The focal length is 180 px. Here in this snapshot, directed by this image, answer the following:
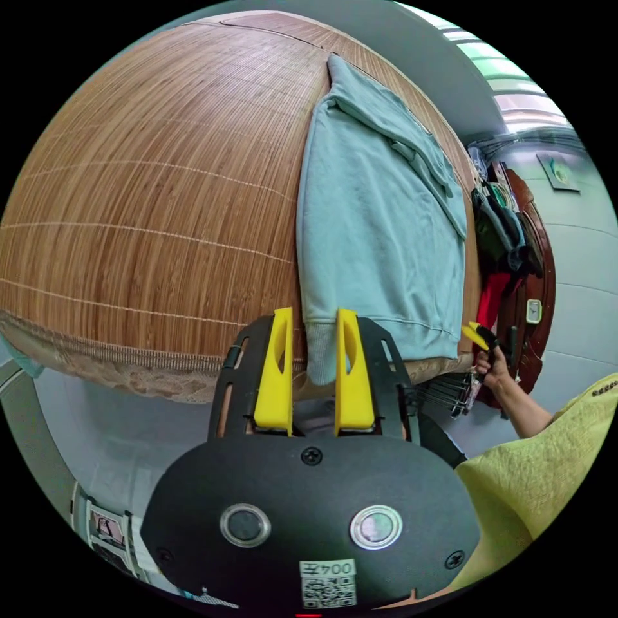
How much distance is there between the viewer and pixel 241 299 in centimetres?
15.2

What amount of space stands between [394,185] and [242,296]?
0.30 metres

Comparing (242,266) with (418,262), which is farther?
(418,262)

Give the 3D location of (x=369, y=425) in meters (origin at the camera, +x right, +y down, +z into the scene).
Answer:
(0.023, 0.043, 0.060)

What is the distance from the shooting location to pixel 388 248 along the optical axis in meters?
0.23

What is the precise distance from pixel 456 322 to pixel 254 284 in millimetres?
555

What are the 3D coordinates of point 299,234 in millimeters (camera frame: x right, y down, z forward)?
(-10, -77, 165)

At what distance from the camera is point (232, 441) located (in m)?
0.05

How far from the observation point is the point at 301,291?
17.1cm

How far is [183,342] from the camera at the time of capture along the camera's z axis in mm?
129

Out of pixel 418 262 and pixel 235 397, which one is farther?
pixel 418 262

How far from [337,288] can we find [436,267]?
297mm

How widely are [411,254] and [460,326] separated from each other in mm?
380

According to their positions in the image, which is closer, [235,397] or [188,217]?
[235,397]

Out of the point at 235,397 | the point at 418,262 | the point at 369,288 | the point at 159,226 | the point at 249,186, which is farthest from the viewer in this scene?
the point at 418,262

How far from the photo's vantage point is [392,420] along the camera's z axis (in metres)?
0.06

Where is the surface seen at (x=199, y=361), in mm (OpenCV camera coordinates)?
(-96, 40, 137)

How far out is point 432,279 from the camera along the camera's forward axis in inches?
12.64

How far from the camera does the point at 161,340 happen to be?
0.389ft

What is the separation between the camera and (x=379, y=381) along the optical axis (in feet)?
0.25

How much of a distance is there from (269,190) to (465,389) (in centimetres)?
151.8

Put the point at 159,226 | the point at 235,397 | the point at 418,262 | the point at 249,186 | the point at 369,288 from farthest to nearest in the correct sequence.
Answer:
the point at 418,262, the point at 369,288, the point at 249,186, the point at 159,226, the point at 235,397

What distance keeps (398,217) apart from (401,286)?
117 mm
